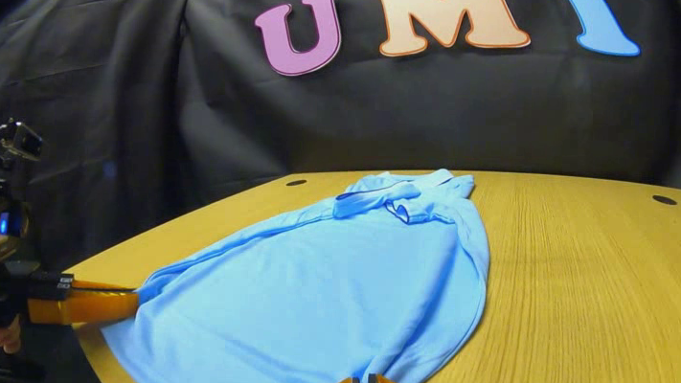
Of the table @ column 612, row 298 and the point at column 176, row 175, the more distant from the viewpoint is the point at column 176, row 175.
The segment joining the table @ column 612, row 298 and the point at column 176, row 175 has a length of 1117 mm.
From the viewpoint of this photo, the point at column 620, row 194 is 397 mm away.
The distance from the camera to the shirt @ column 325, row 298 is 239 mm.
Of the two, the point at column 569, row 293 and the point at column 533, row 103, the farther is the point at column 533, row 103.
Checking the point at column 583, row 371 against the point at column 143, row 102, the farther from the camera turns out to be the point at column 143, row 102.
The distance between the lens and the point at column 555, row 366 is 116 mm.
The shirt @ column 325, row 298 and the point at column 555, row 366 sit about 185 mm from each other.
